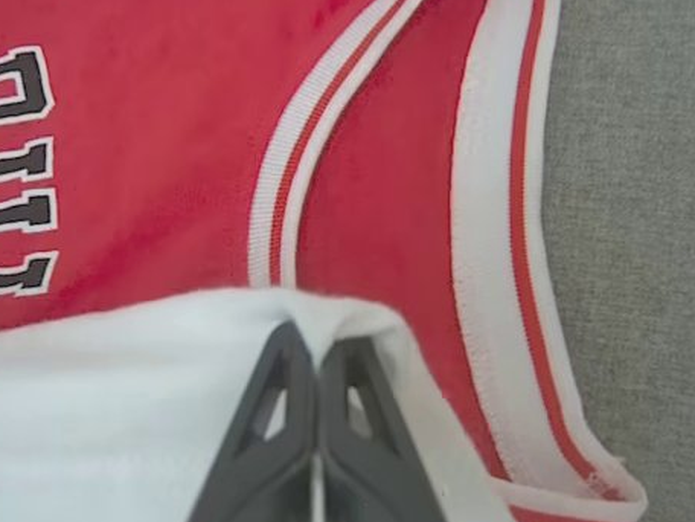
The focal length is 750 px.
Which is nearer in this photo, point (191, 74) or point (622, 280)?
point (622, 280)

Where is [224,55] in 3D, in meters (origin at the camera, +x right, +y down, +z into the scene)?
(-0.033, -0.054, 0.199)

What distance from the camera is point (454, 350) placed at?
0.559 feet

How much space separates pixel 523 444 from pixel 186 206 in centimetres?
10.0

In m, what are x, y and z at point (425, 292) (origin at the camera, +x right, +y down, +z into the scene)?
(0.018, 0.007, 0.174)

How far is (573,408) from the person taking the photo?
15.8cm

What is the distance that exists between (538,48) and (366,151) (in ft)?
0.155

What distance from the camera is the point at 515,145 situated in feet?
0.573

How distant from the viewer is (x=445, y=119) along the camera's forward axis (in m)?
0.182

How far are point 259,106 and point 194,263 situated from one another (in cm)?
4.4

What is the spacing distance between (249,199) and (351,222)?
0.088 ft

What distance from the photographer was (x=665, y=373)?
0.529ft

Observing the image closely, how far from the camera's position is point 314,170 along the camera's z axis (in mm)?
185

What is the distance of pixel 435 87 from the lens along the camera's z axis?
0.184m

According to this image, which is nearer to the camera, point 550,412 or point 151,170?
point 550,412

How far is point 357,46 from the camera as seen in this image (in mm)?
187

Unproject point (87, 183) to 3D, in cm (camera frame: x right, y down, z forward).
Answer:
(-7.0, -2.1, 20.0)

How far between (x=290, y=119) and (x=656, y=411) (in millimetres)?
109

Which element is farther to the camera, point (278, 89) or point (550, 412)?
point (278, 89)

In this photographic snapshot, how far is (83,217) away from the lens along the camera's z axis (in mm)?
198

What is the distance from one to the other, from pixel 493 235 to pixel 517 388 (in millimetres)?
35
